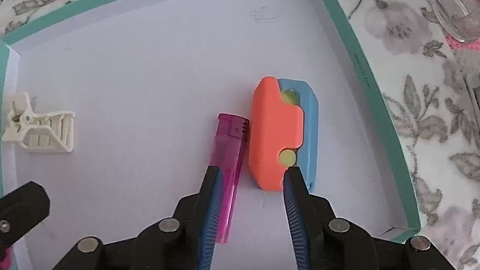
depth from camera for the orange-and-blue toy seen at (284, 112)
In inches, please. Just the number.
6.4
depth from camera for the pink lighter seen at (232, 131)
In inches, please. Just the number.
6.7
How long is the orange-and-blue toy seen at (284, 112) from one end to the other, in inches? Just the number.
2.7
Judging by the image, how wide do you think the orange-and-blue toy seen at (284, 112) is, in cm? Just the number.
4.1
